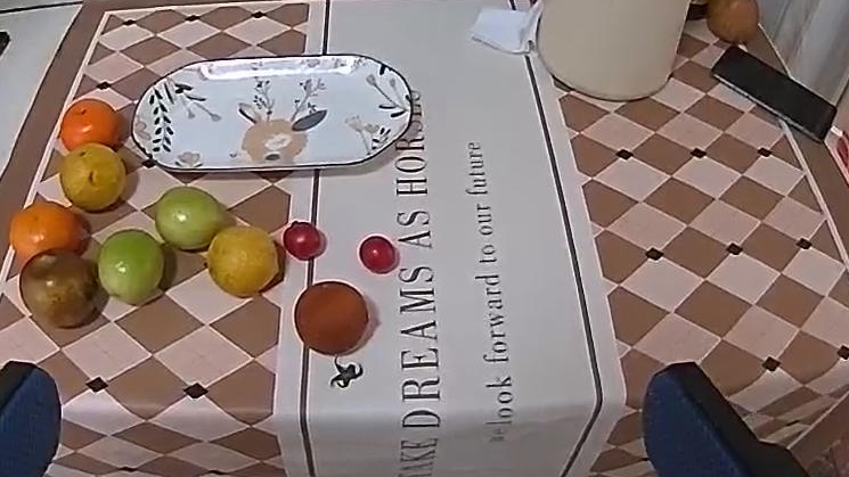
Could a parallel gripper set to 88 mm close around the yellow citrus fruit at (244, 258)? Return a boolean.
True
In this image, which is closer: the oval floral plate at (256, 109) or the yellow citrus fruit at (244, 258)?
It's the yellow citrus fruit.
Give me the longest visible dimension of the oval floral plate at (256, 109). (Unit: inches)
Best guess, 10.9 in.
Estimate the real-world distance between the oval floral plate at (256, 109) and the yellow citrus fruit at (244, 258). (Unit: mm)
Around 206 mm, point to point.
